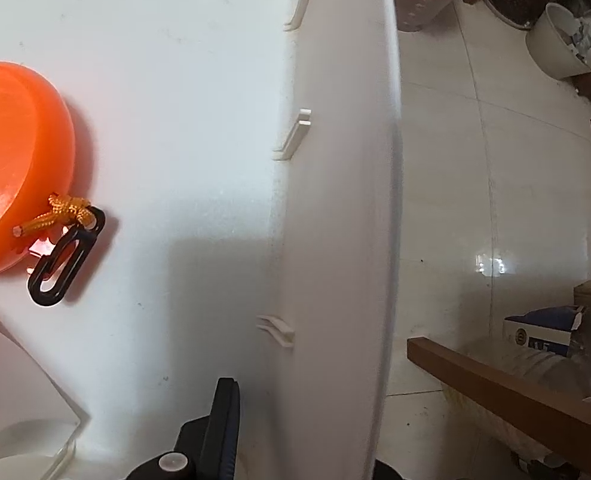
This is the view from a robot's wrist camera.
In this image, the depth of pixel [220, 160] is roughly 13 cm.
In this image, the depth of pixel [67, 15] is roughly 12 cm.
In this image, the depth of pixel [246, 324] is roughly 12 cm.
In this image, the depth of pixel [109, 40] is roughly 13 cm.
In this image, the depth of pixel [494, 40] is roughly 96 cm.
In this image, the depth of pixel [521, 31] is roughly 99 cm.
